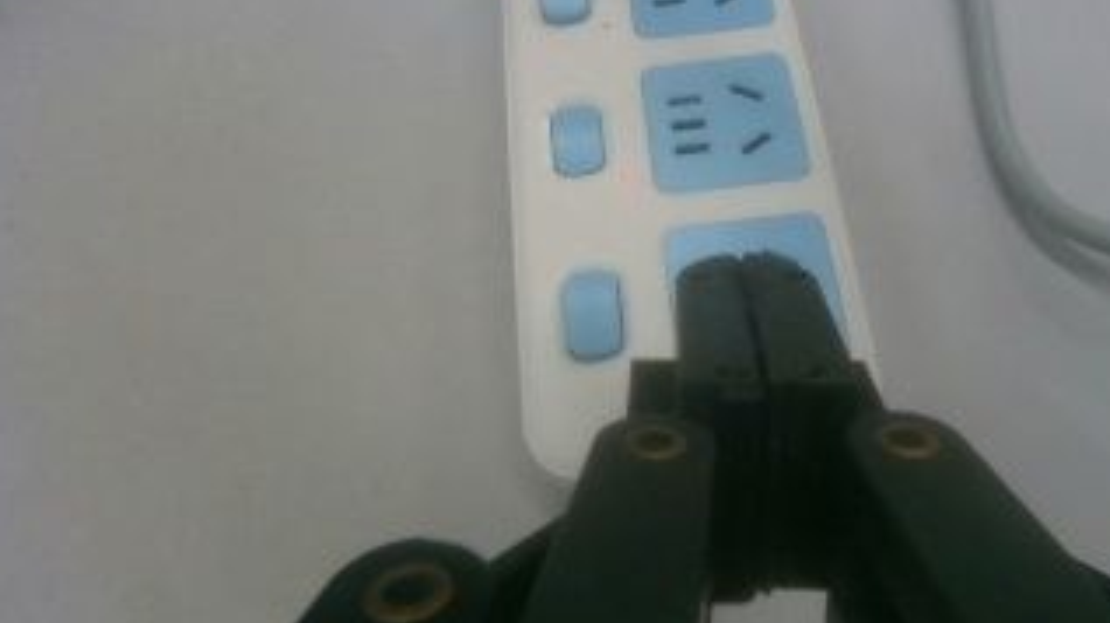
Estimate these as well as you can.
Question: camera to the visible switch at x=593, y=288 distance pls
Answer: 6.1 inches.

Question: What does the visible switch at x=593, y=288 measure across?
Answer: 0.4 inches.

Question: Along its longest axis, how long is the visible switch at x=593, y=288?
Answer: 0.7 inches.

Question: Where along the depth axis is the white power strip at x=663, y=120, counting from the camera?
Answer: 6.7 inches.

